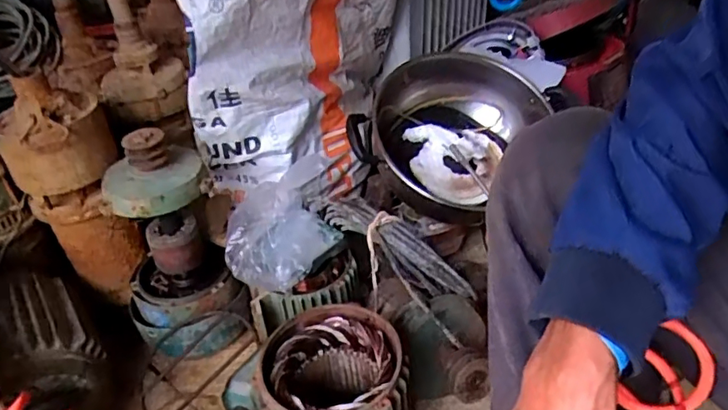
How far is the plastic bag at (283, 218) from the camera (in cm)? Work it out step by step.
Edge pixels: (329, 163), (227, 266)
Physical size ≈ 21.6 cm
Apparent size = sqrt((329 - 227)^2 + (266 - 163)^2) = 145 px
Focal length ≈ 550 px
Distance = focal length * physical size / apparent size = 550 * 21.6 / 145 = 81.9 cm
